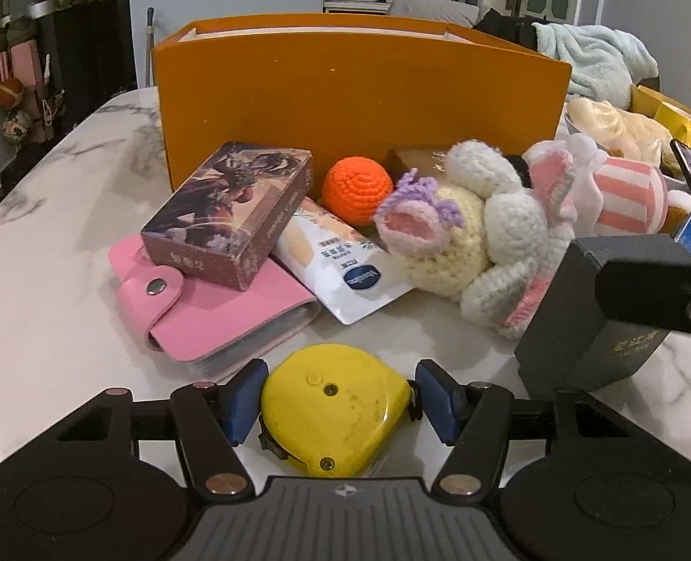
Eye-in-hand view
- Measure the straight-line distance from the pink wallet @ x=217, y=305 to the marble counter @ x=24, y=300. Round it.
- Roughly 14 centimeters.
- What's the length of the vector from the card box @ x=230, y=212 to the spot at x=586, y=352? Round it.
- roughly 16 centimeters
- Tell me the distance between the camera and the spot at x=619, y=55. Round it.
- Somewhere near 57 centimeters.
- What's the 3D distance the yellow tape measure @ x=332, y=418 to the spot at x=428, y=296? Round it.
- Roughly 10 centimeters.
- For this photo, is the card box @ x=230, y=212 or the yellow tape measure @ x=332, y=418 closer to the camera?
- The nearer one is the yellow tape measure.
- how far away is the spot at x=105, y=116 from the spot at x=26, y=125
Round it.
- About 227 centimeters, straight-line.
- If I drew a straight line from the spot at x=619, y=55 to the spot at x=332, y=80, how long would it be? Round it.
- ~75 centimeters
